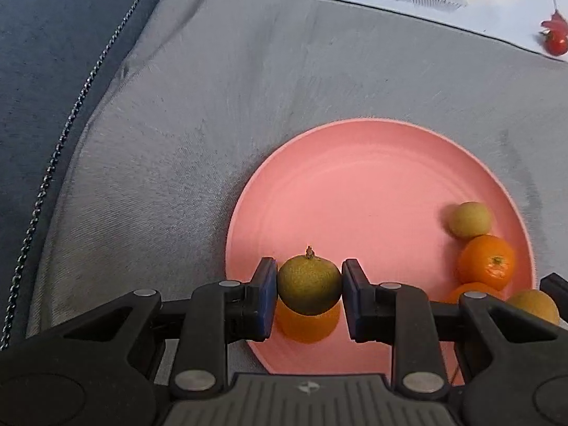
Which way in the image should the small orange fruit near 488,261 be dragged so it ends up nearer the brownish-green fruit near 309,280, right or left?
1) right
2) left
2) left
Which direction, left or right as seen by the camera, moves the brownish-green fruit near 309,280 horizontally farther from the small orange fruit near 488,261?
1) right
2) left
2) left
Would a depth camera at this viewpoint give the small orange fruit near 488,261 a greater depth reading than the brownish-green fruit near 309,280?
1) no
2) yes
2) yes
Sorting items by how far they are from the camera, closest first, does the small orange fruit near 488,261 come after the brownish-green fruit near 309,280?
1) yes
2) no
1) yes
